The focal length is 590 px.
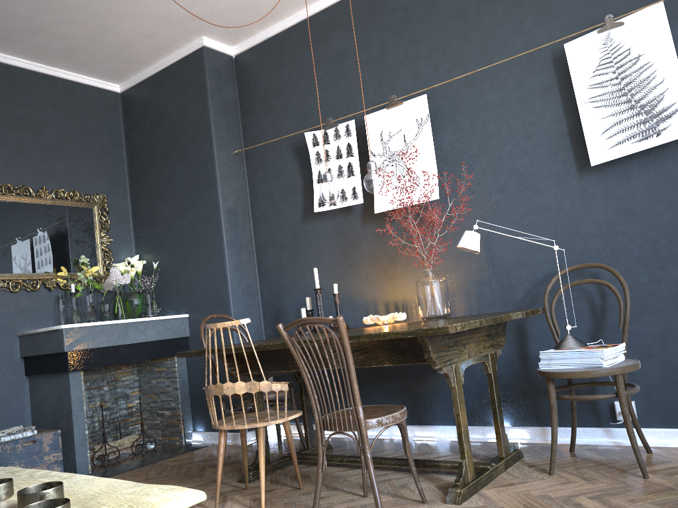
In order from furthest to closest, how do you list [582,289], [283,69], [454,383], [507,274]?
1. [283,69]
2. [507,274]
3. [582,289]
4. [454,383]

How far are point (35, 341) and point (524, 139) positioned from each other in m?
3.38

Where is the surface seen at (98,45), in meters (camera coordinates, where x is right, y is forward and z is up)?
(-1.77, 4.33, 1.60)

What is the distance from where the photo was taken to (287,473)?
3173 millimetres

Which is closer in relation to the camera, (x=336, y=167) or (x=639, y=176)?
(x=639, y=176)

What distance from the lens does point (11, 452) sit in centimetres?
340

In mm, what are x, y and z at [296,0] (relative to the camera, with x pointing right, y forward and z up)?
(-294, 4043, 1813)

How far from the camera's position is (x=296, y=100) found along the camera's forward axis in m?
4.25

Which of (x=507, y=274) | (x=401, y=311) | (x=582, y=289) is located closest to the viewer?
(x=582, y=289)

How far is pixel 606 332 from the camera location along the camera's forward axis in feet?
9.84

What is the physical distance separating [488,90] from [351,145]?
3.05ft

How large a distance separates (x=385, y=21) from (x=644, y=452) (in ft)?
9.50

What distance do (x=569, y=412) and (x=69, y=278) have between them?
3562mm

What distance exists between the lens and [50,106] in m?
4.54

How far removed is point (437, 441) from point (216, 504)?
4.65 ft

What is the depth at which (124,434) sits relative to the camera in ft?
15.0

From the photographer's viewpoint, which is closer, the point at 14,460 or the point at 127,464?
the point at 14,460

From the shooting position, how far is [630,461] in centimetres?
265

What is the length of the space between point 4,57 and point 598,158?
13.4 feet

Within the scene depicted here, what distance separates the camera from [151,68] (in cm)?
475

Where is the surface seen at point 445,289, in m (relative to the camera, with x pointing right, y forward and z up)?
(0.59, 3.26, -0.14)

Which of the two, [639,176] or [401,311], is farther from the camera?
[401,311]

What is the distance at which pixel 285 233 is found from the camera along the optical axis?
4.32 m
